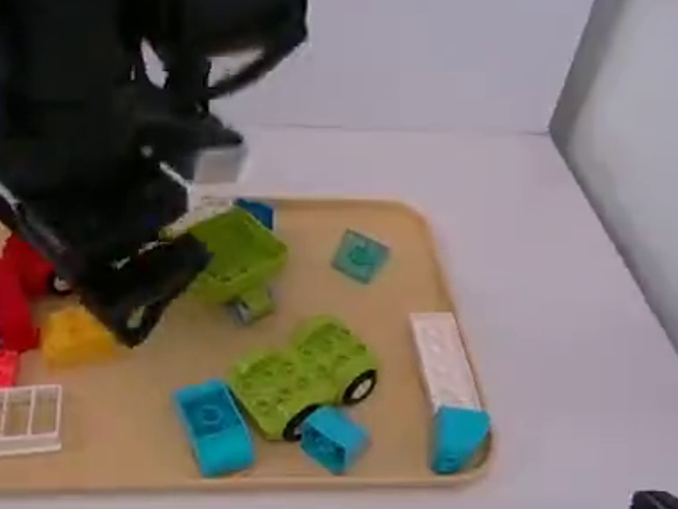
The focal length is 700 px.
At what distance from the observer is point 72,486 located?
38.4cm

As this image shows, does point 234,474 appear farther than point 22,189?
Yes

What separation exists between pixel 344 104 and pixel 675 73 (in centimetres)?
28.8

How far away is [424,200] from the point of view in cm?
64.0

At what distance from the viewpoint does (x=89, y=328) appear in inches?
17.71

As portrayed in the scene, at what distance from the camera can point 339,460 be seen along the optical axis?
1.370ft

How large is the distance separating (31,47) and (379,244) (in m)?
0.337

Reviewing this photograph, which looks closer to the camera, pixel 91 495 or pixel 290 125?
pixel 91 495

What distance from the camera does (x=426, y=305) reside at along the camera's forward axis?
1.753ft

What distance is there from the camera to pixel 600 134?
0.699 meters

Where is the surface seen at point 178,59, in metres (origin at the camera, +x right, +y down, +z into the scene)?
(-0.066, -0.080, 0.287)

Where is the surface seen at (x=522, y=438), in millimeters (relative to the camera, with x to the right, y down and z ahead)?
(119, 120, 459)

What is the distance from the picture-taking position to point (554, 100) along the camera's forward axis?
72.4 centimetres

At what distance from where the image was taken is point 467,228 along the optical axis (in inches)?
24.27

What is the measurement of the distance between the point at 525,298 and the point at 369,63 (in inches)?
10.63

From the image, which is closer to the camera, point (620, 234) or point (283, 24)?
point (283, 24)

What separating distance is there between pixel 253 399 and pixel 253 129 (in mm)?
347

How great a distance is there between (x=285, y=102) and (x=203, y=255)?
370mm

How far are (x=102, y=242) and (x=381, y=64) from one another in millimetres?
432

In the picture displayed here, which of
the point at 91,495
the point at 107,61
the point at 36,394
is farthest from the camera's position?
the point at 36,394

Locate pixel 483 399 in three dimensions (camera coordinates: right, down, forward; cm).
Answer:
(9.7, 9.8, 47.7)

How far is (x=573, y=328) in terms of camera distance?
54.2 cm

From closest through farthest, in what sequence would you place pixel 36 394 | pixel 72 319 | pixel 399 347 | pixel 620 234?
pixel 36 394, pixel 72 319, pixel 399 347, pixel 620 234
